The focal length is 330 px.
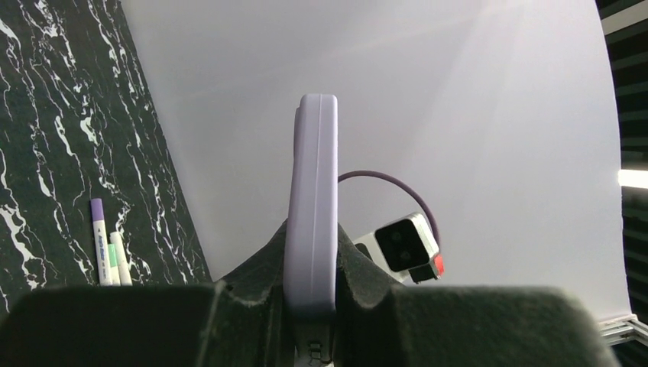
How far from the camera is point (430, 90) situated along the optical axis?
0.72 metres

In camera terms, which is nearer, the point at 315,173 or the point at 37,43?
the point at 315,173

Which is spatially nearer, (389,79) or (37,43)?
(37,43)

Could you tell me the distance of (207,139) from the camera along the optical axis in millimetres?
741

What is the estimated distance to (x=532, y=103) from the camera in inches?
28.31

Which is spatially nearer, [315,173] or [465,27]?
[315,173]

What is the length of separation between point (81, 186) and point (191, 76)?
0.39 meters

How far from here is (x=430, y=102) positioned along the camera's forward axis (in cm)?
72.5

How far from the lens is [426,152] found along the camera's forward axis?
0.74 meters

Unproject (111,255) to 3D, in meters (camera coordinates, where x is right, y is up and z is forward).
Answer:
(-0.269, -0.090, 0.425)

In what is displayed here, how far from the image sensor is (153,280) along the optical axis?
0.52m

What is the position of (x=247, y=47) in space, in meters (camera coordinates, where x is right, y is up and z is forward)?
(-0.157, 0.307, 0.728)

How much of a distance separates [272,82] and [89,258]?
49.6cm

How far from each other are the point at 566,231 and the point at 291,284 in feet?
2.94

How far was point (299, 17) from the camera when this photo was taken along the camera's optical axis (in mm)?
725

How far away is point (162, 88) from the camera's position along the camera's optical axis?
72.7 cm

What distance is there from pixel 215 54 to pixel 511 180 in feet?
2.37

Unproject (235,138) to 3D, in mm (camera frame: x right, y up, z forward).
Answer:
(-185, 110, 743)

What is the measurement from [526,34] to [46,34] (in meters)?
0.86

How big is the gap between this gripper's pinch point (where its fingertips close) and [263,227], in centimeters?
63.4

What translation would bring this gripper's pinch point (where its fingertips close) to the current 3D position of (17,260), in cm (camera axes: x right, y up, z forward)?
(-28.6, -5.3, 16.4)

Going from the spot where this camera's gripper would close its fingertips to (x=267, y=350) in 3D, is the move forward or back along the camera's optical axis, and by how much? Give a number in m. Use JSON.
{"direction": "back", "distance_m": 0.087}

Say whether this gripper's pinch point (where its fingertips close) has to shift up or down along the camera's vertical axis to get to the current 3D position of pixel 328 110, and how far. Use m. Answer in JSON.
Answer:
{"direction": "up", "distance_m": 0.043}

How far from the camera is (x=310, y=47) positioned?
72.9 centimetres

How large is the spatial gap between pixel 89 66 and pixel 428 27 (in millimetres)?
648

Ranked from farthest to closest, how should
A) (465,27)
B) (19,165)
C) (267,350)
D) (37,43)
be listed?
(465,27) > (37,43) > (19,165) > (267,350)

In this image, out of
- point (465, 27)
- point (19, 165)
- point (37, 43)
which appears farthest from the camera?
point (465, 27)
